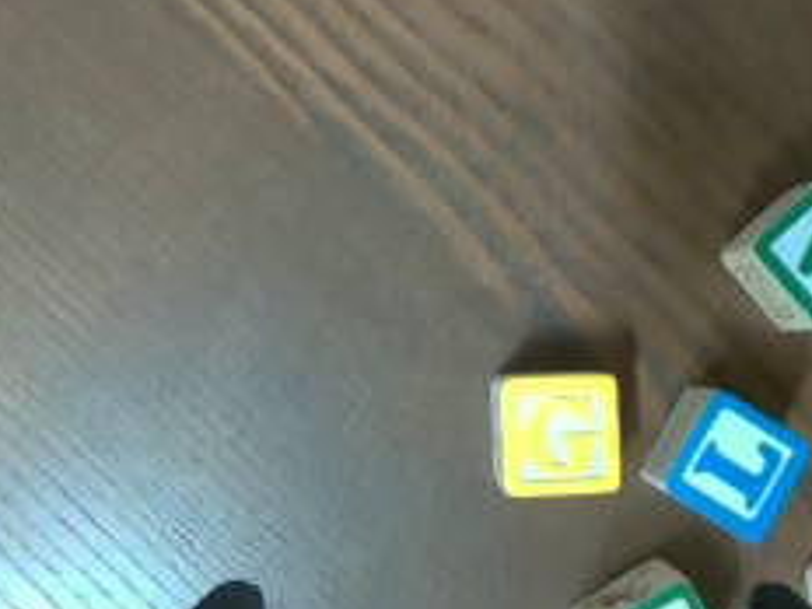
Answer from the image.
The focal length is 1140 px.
Relative to the yellow cube at (558, 425), is steering to the left a move away from or toward it? Answer in JSON. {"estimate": "away from"}
Once the picture is given a quarter turn to the right, is the yellow cube at (558, 425) positioned higher or lower than the blue-edged block at (729, 460)? Answer in JSON. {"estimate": "higher"}
